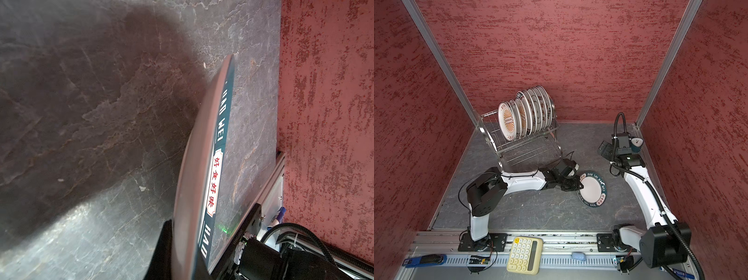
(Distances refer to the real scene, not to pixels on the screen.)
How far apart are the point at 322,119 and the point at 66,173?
527mm

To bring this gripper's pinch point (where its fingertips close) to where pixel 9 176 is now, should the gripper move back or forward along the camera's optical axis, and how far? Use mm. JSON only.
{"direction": "back", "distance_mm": 18}

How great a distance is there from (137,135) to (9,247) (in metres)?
0.093

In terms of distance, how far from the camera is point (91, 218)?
0.108m

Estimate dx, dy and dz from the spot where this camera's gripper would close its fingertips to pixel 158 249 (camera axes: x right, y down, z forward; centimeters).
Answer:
(-0.6, -0.4, -2.4)

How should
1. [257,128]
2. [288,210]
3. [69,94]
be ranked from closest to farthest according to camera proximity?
[69,94] < [257,128] < [288,210]

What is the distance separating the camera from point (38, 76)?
7.9 centimetres

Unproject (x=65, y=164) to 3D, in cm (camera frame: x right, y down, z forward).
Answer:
(-7.5, 1.4, 9.3)

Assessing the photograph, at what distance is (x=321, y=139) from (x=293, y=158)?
0.088 meters

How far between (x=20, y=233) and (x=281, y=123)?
0.551 m

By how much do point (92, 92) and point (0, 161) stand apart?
0.056m

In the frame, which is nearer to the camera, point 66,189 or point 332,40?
point 66,189

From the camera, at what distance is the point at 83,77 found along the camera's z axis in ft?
0.310

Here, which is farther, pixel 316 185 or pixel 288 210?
pixel 288 210

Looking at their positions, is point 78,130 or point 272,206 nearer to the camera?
point 78,130

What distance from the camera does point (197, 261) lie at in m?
0.065

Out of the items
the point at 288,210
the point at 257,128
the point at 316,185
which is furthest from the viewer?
the point at 288,210

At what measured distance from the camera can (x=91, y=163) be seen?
4.08 inches

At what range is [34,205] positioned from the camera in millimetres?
84

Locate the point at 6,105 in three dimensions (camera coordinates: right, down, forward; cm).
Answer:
(-9.0, -1.6, 7.2)

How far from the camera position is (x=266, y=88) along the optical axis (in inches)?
12.87

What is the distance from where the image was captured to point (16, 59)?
73 mm

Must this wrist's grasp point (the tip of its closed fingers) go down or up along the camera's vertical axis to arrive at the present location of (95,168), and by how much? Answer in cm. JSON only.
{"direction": "up", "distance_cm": 3.2}

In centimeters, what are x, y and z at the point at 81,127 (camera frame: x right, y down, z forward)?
(-6.8, -0.7, 9.7)

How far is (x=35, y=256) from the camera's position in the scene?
88 millimetres

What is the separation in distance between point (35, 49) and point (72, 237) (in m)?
0.108

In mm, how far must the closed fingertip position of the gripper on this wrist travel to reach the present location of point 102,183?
61
